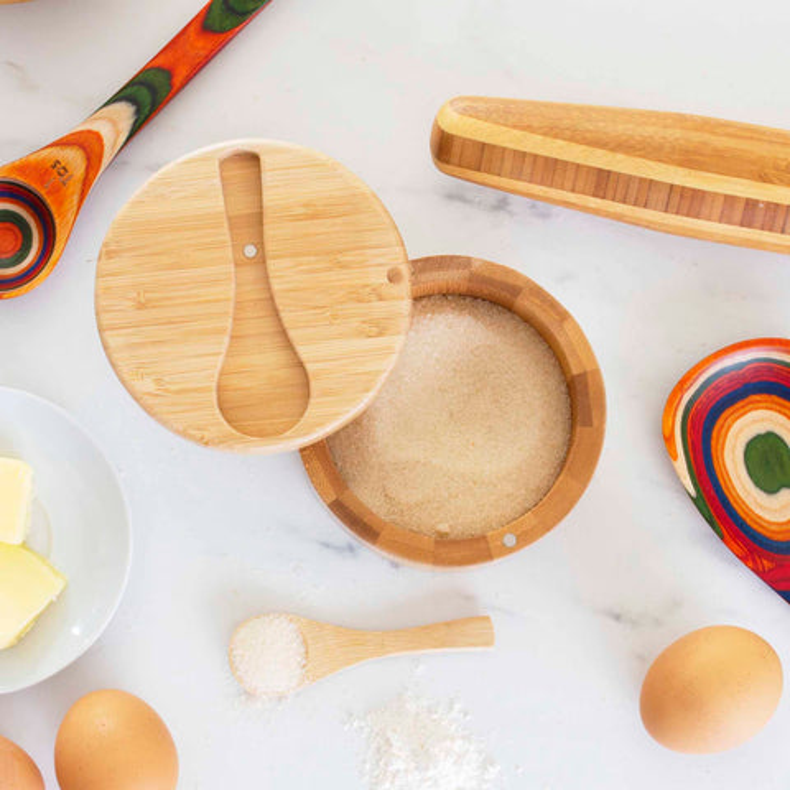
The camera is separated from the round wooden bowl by 511 millimeters.
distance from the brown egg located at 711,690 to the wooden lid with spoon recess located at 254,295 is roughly 214 millimeters
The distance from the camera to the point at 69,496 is 537 millimeters.
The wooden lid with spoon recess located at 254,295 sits 469 millimeters from the camera.
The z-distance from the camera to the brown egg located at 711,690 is 496 millimeters.
